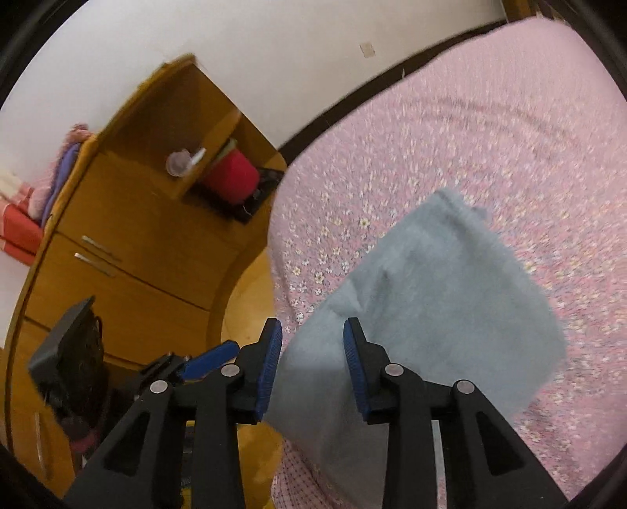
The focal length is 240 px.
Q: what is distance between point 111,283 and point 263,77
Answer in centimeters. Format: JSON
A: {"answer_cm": 117.7}
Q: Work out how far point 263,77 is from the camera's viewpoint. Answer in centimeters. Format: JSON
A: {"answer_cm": 96.3}
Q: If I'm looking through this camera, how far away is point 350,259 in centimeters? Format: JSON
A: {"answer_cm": 20.7}
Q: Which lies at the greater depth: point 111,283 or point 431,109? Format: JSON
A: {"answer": "point 111,283"}
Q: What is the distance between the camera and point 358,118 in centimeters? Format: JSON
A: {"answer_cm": 30.5}
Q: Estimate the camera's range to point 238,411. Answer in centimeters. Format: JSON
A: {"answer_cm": 6.0}
